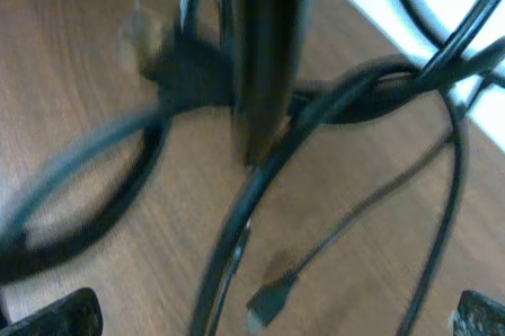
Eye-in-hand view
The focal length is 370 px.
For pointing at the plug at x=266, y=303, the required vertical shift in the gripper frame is down.
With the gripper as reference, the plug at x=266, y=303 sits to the left.
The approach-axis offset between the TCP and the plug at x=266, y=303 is 15.9 cm.
